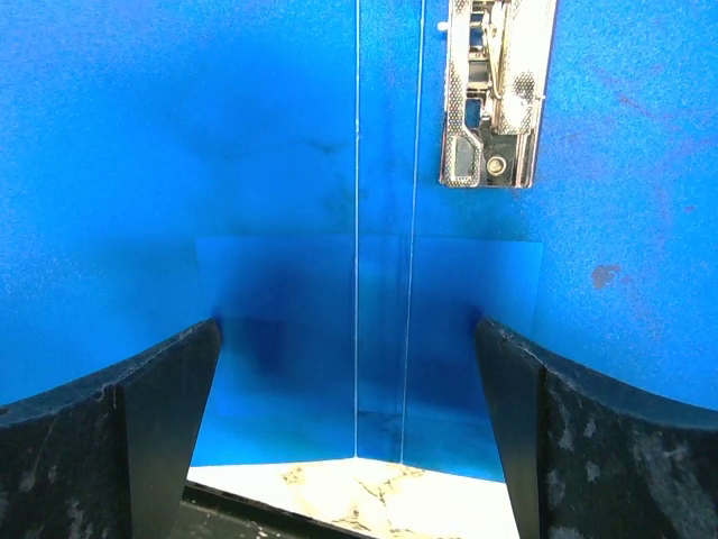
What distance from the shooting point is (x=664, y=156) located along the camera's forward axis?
0.124 m

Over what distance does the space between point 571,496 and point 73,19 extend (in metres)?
0.186

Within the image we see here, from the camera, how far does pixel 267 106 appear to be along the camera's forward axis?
0.446 feet

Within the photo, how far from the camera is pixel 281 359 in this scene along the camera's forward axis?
16.7 centimetres

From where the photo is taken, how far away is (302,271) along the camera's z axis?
0.501 ft

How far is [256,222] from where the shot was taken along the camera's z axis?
15.0 centimetres

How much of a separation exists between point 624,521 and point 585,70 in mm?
110

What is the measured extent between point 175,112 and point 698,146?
0.157 m

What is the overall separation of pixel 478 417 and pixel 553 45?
0.405ft

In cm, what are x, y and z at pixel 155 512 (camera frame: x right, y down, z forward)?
(-4.9, 5.7, 10.4)

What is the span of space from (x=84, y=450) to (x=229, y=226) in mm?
87

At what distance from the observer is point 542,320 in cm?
14.6

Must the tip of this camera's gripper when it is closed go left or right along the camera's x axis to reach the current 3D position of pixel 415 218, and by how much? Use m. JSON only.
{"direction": "right", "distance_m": 0.023}

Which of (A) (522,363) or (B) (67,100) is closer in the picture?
(A) (522,363)

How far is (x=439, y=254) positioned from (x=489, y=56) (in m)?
0.059

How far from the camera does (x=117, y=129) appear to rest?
14.6 centimetres

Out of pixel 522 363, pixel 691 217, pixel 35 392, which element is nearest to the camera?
pixel 522 363

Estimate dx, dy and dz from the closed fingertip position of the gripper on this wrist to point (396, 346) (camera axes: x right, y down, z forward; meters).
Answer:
(0.018, 0.007, 0.008)

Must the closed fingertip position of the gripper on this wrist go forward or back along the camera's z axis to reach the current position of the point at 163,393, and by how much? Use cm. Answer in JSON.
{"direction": "back", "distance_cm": 4.1}

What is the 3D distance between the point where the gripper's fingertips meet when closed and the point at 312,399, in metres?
0.039

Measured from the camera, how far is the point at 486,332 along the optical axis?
5.36 inches

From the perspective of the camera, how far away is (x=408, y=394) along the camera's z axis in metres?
0.163

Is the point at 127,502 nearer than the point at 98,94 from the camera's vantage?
Yes

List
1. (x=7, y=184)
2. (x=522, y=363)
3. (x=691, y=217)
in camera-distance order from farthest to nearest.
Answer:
(x=7, y=184) → (x=691, y=217) → (x=522, y=363)

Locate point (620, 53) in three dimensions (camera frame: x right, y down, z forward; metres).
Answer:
(0.070, -0.059, 0.117)

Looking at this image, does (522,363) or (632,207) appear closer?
(522,363)

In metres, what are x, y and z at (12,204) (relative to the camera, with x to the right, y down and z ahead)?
(-0.131, -0.025, 0.162)
